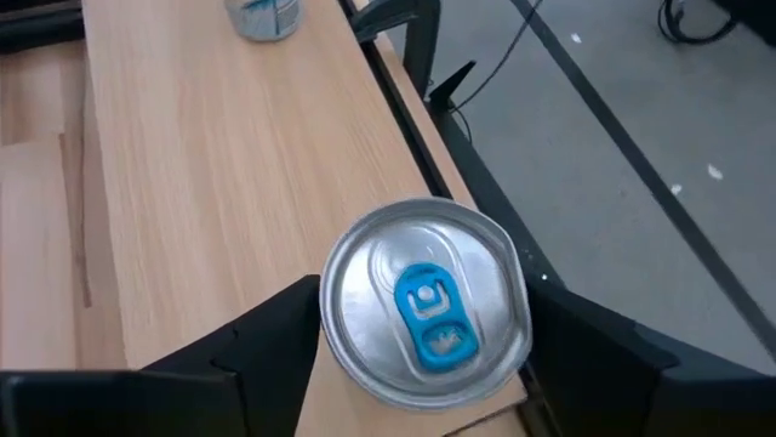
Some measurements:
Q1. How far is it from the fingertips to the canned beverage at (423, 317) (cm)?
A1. Close to 1.7cm.

